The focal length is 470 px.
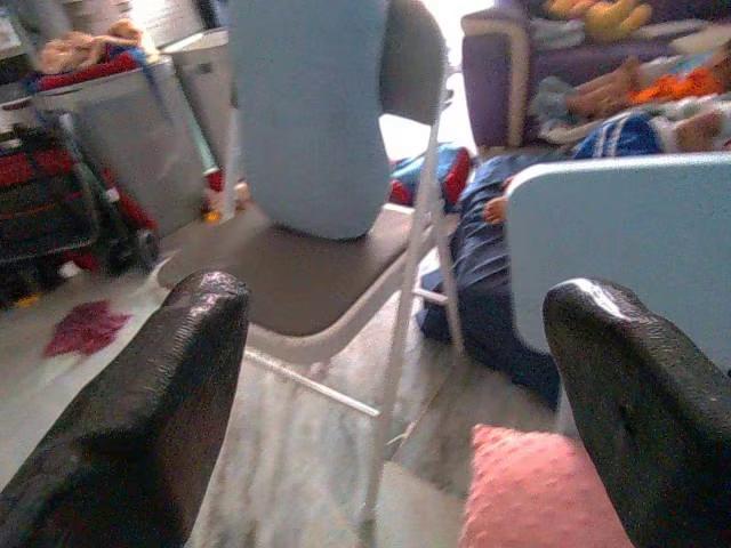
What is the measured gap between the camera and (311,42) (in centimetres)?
63.7

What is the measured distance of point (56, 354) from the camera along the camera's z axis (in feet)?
3.900

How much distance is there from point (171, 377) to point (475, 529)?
0.436 meters

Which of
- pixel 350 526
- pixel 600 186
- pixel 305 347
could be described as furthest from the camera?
pixel 350 526

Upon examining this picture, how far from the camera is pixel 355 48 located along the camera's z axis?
0.627 m

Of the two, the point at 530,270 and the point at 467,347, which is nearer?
the point at 530,270

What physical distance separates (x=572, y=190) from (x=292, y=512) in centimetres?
73.1

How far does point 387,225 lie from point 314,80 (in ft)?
0.809

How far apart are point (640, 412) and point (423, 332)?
1.001 metres

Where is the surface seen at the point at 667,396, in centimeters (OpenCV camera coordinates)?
(4.0, 1.6, 6.3)

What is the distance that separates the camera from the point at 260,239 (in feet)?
2.599

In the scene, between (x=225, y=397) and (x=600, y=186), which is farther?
(x=600, y=186)

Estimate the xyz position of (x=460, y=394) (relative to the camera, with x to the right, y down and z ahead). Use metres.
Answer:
(0.185, 0.242, 0.952)

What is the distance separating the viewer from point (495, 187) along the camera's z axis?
110.0 centimetres

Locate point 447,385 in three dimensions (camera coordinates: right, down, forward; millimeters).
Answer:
(161, 229, 975)

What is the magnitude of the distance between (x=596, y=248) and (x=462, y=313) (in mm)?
544

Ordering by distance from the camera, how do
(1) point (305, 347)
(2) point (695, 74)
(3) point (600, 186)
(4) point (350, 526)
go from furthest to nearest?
(2) point (695, 74) > (4) point (350, 526) > (1) point (305, 347) > (3) point (600, 186)

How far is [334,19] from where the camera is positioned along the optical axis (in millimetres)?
614

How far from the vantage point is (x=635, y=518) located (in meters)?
0.073

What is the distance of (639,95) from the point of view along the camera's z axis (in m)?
1.325

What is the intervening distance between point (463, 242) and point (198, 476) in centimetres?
97.8

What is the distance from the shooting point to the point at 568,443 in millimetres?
471
